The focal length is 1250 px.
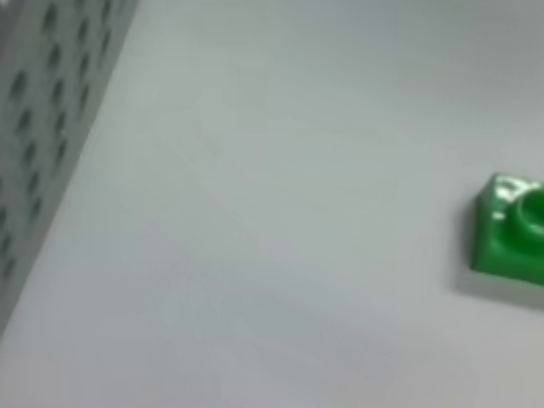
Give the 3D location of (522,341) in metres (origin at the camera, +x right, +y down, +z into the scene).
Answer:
(0.043, 0.024, 0.229)

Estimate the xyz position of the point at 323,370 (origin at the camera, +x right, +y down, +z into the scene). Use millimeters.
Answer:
(9, 29, 222)

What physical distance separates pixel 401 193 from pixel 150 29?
57 mm

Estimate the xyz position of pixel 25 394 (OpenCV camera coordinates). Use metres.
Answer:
(-0.042, 0.033, 0.213)

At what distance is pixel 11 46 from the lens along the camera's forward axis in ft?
0.45

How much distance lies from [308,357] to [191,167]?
0.133 feet

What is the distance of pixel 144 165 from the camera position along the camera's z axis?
23.1 centimetres

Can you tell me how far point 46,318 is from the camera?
21.8cm

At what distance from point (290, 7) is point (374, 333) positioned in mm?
66

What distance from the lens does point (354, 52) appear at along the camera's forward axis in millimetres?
245

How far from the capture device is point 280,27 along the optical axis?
245mm

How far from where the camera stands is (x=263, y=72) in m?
0.24

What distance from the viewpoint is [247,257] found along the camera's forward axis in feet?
0.74

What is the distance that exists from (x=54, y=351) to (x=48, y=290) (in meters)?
0.01

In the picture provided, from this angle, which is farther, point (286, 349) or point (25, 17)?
point (286, 349)

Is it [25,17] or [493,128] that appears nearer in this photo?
[25,17]

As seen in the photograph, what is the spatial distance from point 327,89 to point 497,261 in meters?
0.04

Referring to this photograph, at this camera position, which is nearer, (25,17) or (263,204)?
(25,17)

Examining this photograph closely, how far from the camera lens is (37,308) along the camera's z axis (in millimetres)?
218

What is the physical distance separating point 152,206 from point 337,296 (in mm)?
37

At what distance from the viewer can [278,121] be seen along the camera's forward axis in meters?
0.24
